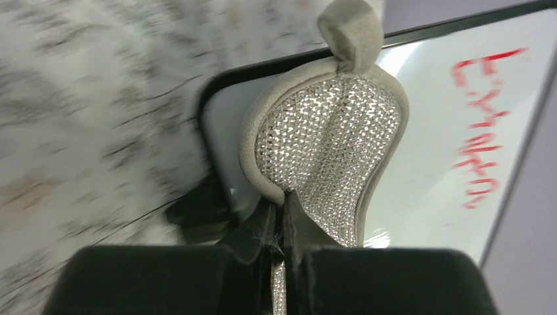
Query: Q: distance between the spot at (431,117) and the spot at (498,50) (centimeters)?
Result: 4.8 centimeters
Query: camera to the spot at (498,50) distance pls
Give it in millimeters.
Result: 153 millimeters
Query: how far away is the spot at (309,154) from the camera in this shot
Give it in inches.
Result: 5.2 inches
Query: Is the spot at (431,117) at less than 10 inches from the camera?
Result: Yes
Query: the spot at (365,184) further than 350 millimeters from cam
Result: No
